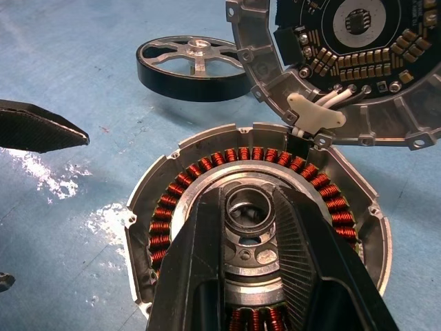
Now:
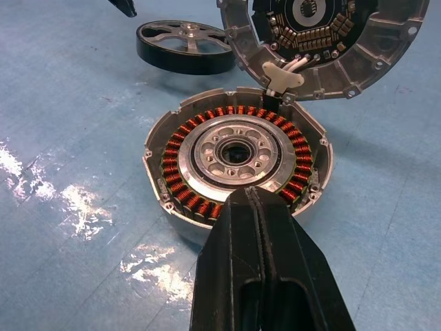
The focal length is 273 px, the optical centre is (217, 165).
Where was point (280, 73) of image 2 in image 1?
[312, 109]
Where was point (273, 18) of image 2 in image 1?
[304, 36]
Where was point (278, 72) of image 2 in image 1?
[309, 108]
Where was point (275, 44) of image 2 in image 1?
[306, 70]
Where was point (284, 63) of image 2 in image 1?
[319, 96]
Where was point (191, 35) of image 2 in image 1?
[200, 54]
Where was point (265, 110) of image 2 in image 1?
[290, 154]
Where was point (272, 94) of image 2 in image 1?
[300, 135]
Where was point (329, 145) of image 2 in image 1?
[383, 217]
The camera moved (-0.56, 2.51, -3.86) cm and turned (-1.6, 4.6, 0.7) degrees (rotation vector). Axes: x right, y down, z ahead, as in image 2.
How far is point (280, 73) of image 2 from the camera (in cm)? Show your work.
In image 1: (312, 109)
Lens distortion: small
Corrected for the turn = (312, 109) rotated by (1.6, -4.6, -0.7) degrees = (288, 101)
Shift in y = 101 - 73 = 28 px
Pixels from centre = 101 - 165 = -64 px
Depth = (focal length * move down - pixels from centre * move ahead) / shift = (273 * 2.51 - (-64) * (-3.86)) / 28 = (685.23 - 247.04) / 28 = 438.19 / 28 = 15.6 cm
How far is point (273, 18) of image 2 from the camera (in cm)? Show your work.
In image 1: (304, 36)
Lens distortion: small
Corrected for the turn = (304, 36) rotated by (1.6, -4.6, -0.7) degrees = (280, 29)
Shift in y = 29 - 18 = 11 px
Pixels from centre = 29 - 165 = -136 px
Depth = (focal length * move down - pixels from centre * move ahead) / shift = (273 * 2.51 - (-136) * (-3.86)) / 11 = (685.23 - 524.96) / 11 = 160.27 / 11 = 14.6 cm
